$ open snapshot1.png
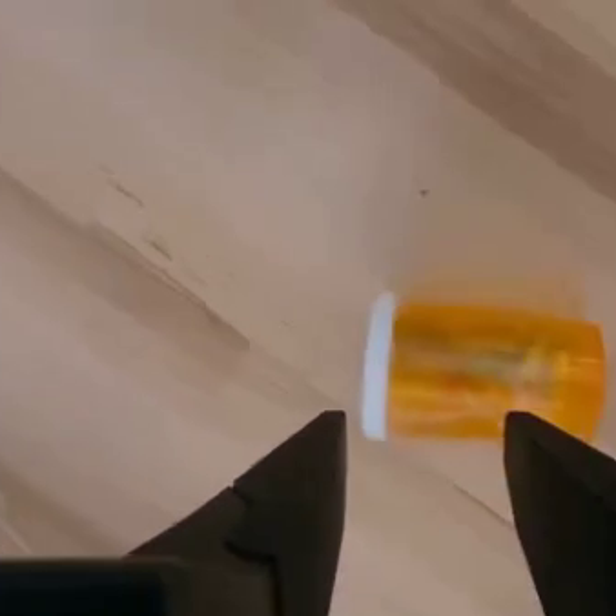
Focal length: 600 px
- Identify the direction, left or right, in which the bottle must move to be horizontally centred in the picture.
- left
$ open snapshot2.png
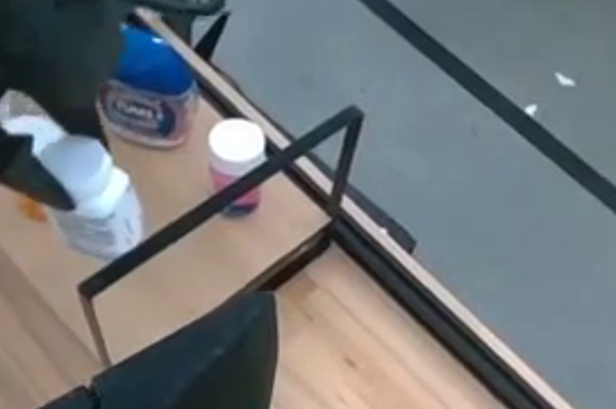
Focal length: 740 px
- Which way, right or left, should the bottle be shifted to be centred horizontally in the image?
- right
